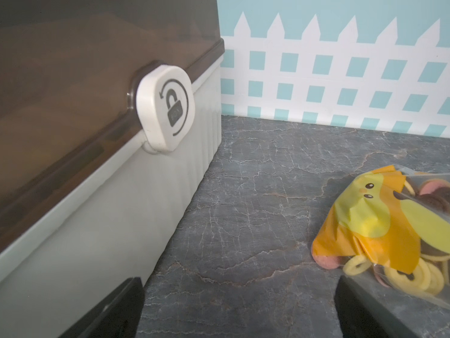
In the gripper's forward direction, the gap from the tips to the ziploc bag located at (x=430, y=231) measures 2.3 inches.
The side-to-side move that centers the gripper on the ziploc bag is 5.9 inches to the right.
